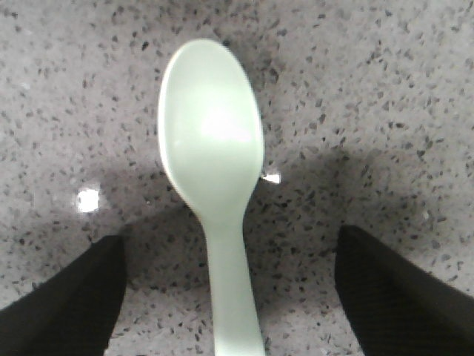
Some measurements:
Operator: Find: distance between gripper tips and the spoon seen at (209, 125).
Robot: 1.7in.
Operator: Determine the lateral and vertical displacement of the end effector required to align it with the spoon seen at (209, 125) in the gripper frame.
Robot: 0.2in left; 1.6in up.
